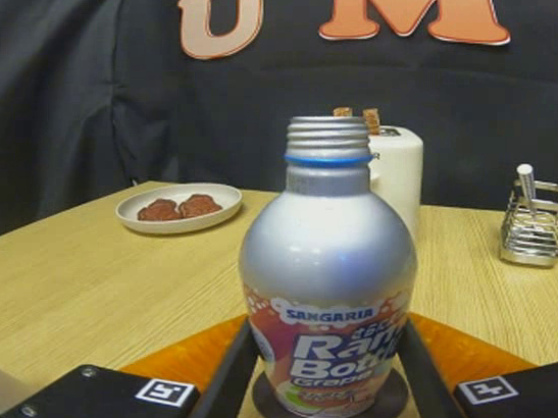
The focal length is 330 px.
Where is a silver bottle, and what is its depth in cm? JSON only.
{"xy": [330, 261], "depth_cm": 9.9}
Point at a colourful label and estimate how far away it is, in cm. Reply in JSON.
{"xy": [324, 345], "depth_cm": 10.9}
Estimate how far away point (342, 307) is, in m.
0.10
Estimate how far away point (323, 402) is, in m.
0.13
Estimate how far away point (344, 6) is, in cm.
59.0
